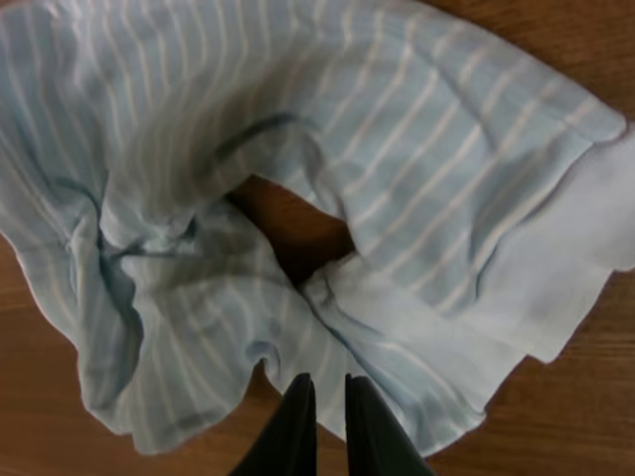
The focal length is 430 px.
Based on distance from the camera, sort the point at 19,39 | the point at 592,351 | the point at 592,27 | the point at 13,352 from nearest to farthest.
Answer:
the point at 592,27 < the point at 592,351 < the point at 19,39 < the point at 13,352

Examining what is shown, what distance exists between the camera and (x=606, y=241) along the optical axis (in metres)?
0.114

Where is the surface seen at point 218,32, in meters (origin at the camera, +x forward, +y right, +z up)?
(0.154, -0.035, 0.074)

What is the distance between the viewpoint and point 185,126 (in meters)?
0.163

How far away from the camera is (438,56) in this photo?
0.122m

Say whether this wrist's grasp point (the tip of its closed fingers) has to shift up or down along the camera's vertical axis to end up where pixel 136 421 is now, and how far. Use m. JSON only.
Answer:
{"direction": "down", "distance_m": 0.035}

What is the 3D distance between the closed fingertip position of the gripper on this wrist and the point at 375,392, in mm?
16

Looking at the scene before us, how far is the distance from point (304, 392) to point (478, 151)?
0.091 meters

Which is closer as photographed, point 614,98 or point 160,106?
point 614,98

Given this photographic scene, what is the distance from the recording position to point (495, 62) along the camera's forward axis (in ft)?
0.372

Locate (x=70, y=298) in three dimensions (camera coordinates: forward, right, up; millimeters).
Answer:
(196, -110, -27)

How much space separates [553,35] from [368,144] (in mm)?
61

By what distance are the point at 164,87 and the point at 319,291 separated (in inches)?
3.95

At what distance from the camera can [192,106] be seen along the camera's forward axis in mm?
163

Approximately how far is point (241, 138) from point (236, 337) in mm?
74

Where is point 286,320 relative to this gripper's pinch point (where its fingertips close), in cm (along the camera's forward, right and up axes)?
(5.5, -1.5, 0.6)

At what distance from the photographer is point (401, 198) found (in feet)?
0.460

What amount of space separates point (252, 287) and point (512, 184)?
91 millimetres

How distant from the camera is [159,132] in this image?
17.2 centimetres

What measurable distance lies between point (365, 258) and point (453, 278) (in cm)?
2.8

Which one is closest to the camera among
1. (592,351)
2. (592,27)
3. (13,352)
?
(592,27)

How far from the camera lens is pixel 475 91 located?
0.119 metres

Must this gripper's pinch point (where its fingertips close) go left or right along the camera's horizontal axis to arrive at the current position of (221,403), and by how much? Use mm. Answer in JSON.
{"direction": "left", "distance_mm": 42}

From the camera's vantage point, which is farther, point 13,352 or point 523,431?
point 13,352

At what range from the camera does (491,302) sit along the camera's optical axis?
13.1 cm

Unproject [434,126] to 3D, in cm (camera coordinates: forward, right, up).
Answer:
(13.2, 3.7, 3.5)
